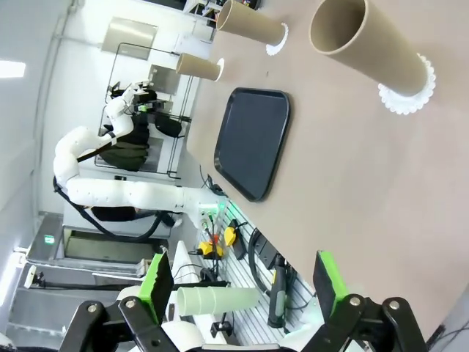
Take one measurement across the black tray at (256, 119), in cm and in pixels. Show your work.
Real span: about 26.5 cm
Edge pixels: (237, 190), (264, 90)
Span in pixels = sqrt((264 - 237)^2 + (190 - 90)^2) = 104 px
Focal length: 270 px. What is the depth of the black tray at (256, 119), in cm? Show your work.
Depth = focal length * real span / span in pixels = 270 * 26.5 / 104 = 68.8 cm
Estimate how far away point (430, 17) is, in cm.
25.1
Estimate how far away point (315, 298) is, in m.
0.583
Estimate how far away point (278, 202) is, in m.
0.547
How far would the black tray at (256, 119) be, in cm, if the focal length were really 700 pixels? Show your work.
Depth = focal length * real span / span in pixels = 700 * 26.5 / 104 = 178.4 cm
